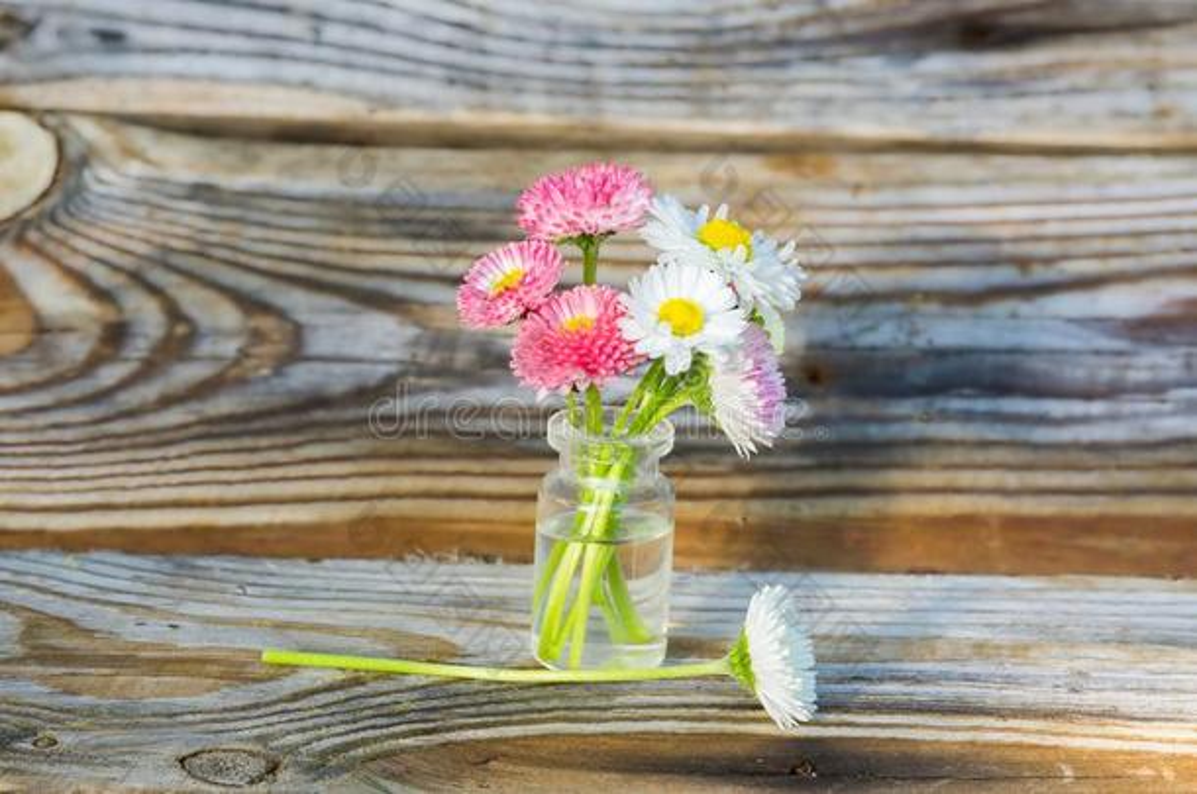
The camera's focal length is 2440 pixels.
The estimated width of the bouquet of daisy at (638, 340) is 6.3 centimetres.
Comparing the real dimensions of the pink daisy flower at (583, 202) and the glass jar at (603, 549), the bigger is the glass jar.
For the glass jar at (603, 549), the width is 2.8 centimetres.
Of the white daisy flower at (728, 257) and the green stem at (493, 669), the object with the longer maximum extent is the green stem.
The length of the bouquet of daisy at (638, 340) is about 9.7 centimetres.
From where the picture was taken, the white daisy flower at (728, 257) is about 47.4 centimetres away.
